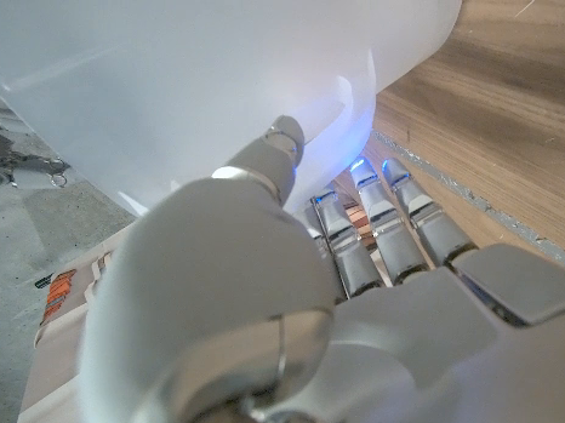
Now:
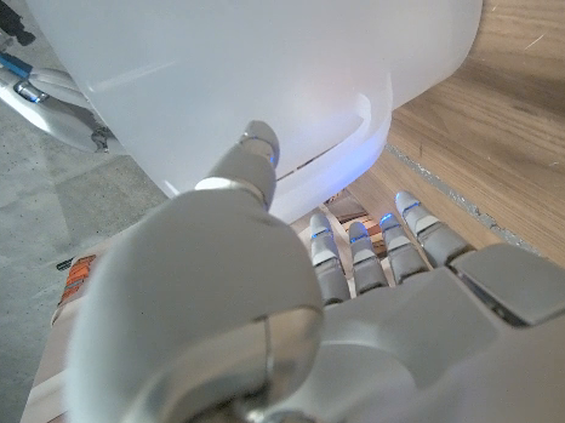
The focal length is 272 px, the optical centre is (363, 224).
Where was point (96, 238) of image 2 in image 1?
[75, 251]
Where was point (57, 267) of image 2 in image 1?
[36, 285]
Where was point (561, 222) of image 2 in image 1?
[560, 200]
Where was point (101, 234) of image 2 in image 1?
[80, 247]
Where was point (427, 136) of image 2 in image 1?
[414, 119]
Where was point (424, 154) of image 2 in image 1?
[412, 138]
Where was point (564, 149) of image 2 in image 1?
[561, 123]
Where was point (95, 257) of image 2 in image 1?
[75, 271]
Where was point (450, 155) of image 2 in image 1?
[439, 138]
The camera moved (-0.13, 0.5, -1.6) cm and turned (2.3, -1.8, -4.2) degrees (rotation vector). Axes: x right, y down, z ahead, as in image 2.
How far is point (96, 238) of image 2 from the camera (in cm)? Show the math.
Same point in image 1: (75, 251)
Lens distortion: small
With the camera's turn undone = (75, 251) rotated by (-2.3, 1.8, 4.2) degrees = (90, 241)
Shift in x = 90 - 96 = -6 px, too small to triangulate
Depth ≈ 89.1 cm
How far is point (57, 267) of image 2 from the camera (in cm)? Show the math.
Same point in image 1: (36, 285)
Lens distortion: small
With the camera's turn undone = (36, 285) rotated by (-2.3, 1.8, 4.2) degrees = (50, 271)
Shift in x = 50 - 57 = -7 px, too small to triangulate
Depth ≈ 88.0 cm
